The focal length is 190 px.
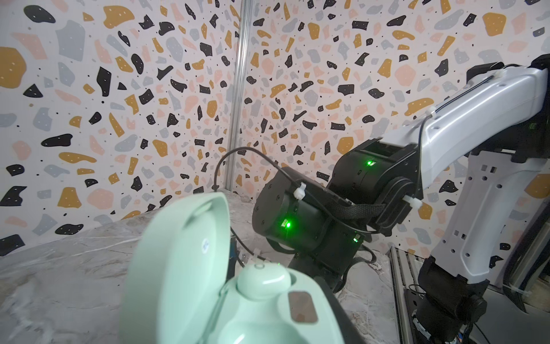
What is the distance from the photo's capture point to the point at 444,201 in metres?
0.608

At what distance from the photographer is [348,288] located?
463mm

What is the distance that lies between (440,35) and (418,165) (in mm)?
628

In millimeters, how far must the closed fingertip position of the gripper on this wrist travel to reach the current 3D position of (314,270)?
133

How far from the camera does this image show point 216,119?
0.798 meters

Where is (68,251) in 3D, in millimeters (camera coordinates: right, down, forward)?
(-436, 139, 410)

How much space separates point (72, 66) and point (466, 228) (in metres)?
0.805

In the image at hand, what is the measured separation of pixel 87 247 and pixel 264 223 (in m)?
0.485

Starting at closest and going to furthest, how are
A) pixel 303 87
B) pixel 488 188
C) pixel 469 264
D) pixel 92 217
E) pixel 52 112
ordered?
pixel 488 188 → pixel 469 264 → pixel 52 112 → pixel 92 217 → pixel 303 87

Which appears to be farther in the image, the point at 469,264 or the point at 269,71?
the point at 269,71

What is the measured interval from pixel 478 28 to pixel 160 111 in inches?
36.53

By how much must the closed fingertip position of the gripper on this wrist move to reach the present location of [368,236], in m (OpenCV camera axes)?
(0.107, 0.005, 0.116)

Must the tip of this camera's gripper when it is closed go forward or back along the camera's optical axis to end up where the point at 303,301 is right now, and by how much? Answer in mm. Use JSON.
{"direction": "back", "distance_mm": 28}

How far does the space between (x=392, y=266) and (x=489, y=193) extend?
378mm

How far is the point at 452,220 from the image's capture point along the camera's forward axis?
33.4 centimetres

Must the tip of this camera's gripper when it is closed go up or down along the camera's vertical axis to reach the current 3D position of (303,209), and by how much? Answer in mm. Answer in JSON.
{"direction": "up", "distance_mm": 26}

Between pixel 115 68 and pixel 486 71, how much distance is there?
71.4 centimetres

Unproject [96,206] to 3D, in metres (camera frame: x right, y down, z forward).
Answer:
(-0.466, 0.060, 0.511)

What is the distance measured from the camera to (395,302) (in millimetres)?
448

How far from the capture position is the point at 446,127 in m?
0.208

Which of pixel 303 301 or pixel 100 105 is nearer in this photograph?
pixel 303 301

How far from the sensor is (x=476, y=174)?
0.986 ft

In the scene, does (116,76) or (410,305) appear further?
(116,76)

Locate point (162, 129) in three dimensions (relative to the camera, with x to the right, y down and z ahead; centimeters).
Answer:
(-34.7, -15.7, 61.2)

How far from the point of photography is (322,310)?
0.063 metres

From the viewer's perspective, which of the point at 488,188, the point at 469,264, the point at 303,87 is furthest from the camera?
the point at 303,87

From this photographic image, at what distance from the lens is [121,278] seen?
0.375 meters
